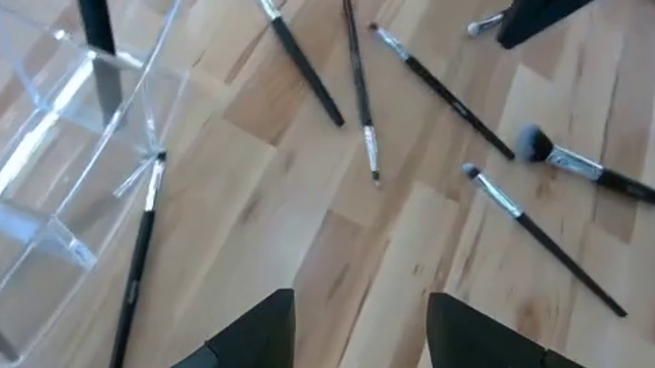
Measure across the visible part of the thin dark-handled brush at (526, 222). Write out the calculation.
Physical size ~ 15.7 cm
Edges: (463, 164), (626, 314)
Apparent size = sqrt((626 - 463)**2 + (314 - 164)**2) = 222 px
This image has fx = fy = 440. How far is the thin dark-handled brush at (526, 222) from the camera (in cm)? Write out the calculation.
Distance from the camera = focal length * physical size / apparent size = 440 * 15.7 / 222 = 31.1 cm
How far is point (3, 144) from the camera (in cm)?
22.5
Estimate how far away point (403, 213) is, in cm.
28.1
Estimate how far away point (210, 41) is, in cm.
27.5
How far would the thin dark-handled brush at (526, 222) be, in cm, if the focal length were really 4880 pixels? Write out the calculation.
Distance from the camera = focal length * physical size / apparent size = 4880 * 15.7 / 222 = 345.1 cm
